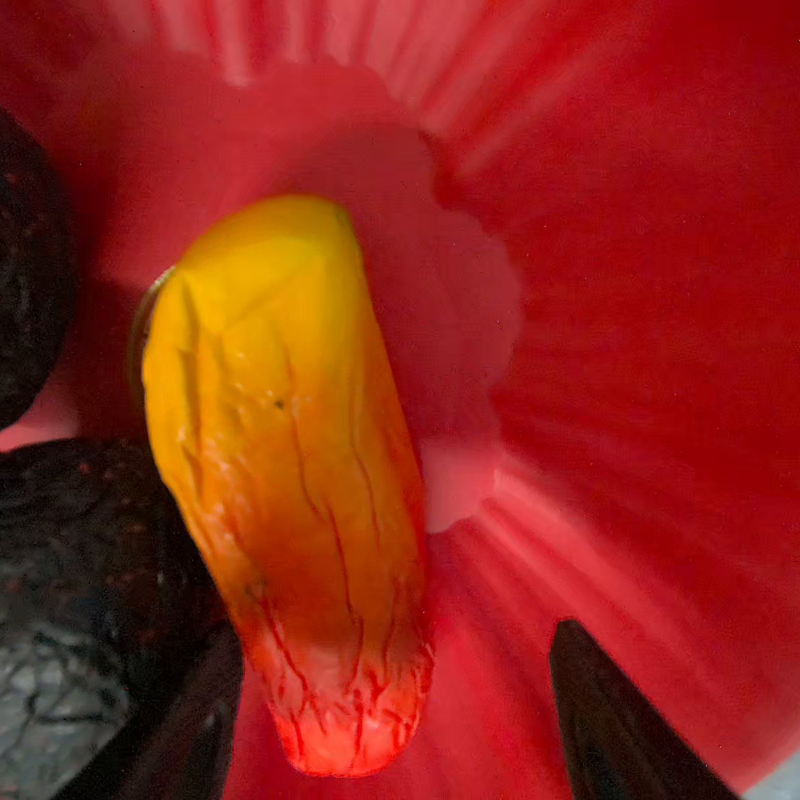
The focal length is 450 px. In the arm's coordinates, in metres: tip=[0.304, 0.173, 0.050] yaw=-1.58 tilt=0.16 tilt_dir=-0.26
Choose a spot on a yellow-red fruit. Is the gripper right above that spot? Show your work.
Yellow-red fruit: pixel (283, 444)
Spot straight below the gripper: (397, 644)
Offset right in the picture ≈ -0.019 m
Offset up in the picture ≈ 0.047 m
Picture right, in the arm's axes = (cos(yaw), sin(yaw)) = (cos(-1.58), sin(-1.58)) = (-0.009, -1.000)
Picture up, in the arm's axes = (-sin(yaw), cos(yaw)) = (1.000, -0.009)
Move = offset right × picture right + offset up × picture up = -0.019 × (-0.009, -1.000) + 0.047 × (1.000, -0.009) = (0.047, 0.019) m
Target = tip + move = (0.304, 0.173) + (0.047, 0.019) = (0.351, 0.192) m
Distance to move = √(0.047² + 0.019²) = 0.051 m
Lined up (within 0.02 m)? 0.051 ≥ 0.02, so no
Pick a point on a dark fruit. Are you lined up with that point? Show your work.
Dark fruit: pixel (7, 624)
Spot straight below the gripper: (397, 644)
Offset right in the picture ≈ -0.060 m
Offset up in the picture ≈ 0.024 m
Picture right, in the arm's axes = (cos(yaw), sin(yaw)) = (cos(-1.58), sin(-1.58)) = (-0.009, -1.000)
Picture up, in the arm's axes = (-sin(yaw), cos(yaw)) = (1.000, -0.009)
Move = offset right × picture right + offset up × picture up = -0.060 × (-0.009, -1.000) + 0.024 × (1.000, -0.009) = (0.025, 0.060) m
Target = tip + move = (0.304, 0.173) + (0.025, 0.060) = (0.329, 0.233) m
Distance to move = √(0.025² + 0.060²) = 0.065 m
Lined up (within 0.02 m)? 0.065 ≥ 0.02, so no
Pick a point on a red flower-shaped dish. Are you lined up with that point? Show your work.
Red flower-shaped dish: pixel (679, 277)
Spot straight below the gripper: (397, 644)
Offset right in the picture ≈ 0.055 m
Offset up in the picture ≈ 0.070 m
Picture right, in the arm's axes = (cos(yaw), sin(yaw)) = (cos(-1.58), sin(-1.58)) = (-0.009, -1.000)
Picture up, in the arm's axes = (-sin(yaw), cos(yaw)) = (1.000, -0.009)
Move = offset right × picture right + offset up × picture up = 0.055 × (-0.009, -1.000) + 0.070 × (1.000, -0.009) = (0.070, -0.056) m
Target = tip + move = (0.304, 0.173) + (0.070, -0.056) = (0.374, 0.117) m
Distance to move = √(0.070² + (-0.056)²) = 0.090 m
Lined up (within 0.02 m)? 0.090 ≥ 0.02, so no
